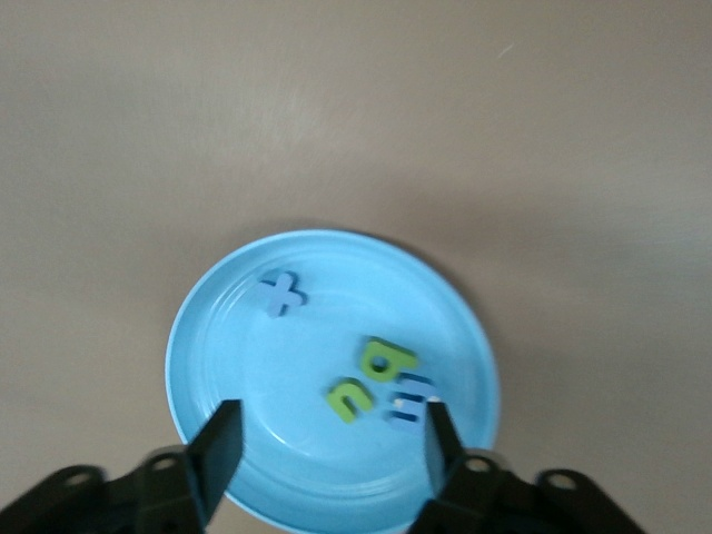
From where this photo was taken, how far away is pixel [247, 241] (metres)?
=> approximately 0.268 m
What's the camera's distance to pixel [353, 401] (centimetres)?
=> approximately 27.4 cm
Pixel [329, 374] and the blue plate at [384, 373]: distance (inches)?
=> approximately 1.4 in
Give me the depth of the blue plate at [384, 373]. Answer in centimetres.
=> approximately 26.0 cm
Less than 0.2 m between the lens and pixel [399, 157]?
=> no
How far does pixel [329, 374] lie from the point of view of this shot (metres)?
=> approximately 0.273 m
